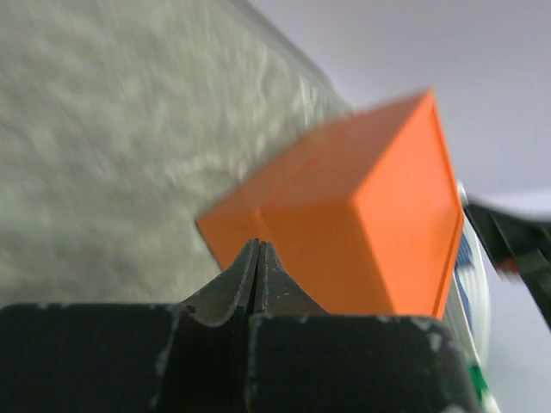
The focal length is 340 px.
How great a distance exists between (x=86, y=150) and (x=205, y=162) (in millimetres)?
99

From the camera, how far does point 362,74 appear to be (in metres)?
0.490

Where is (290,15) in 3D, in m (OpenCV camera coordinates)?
(0.019, -0.232, 0.401)

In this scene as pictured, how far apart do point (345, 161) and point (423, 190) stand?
0.084 metres

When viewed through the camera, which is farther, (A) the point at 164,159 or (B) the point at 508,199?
(B) the point at 508,199

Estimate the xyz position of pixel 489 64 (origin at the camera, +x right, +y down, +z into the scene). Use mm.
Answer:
(282, -188, 436)

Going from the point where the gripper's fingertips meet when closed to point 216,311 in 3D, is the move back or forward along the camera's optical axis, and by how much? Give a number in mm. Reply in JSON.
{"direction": "back", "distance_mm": 76}

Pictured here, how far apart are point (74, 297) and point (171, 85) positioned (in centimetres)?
17.7

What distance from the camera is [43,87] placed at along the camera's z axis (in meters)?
0.207

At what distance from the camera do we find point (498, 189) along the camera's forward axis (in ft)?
2.817

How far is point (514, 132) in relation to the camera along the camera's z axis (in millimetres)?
591

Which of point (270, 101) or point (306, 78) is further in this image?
point (306, 78)

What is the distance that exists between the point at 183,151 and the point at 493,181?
2.649 ft

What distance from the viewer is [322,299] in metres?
0.244

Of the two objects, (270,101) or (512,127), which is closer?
(270,101)

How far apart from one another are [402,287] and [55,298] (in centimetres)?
22.2

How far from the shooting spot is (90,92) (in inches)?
8.98

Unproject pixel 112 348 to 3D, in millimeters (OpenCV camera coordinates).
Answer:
(-15, 13, 31)

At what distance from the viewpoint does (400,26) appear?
0.391 metres

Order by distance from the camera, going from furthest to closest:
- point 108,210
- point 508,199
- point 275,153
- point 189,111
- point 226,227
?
point 508,199 > point 275,153 > point 189,111 > point 226,227 > point 108,210

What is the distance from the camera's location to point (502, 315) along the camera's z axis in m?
0.830

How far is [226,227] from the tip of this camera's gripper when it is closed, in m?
0.118

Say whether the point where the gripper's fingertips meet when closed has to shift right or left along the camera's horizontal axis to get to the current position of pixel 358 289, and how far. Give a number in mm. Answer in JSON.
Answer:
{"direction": "right", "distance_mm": 61}

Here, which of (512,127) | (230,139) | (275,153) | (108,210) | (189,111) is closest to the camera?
(108,210)

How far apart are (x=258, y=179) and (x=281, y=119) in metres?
0.107

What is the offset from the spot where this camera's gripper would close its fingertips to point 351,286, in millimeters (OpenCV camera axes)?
(57, 33, 73)

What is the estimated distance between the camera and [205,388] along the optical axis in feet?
0.171
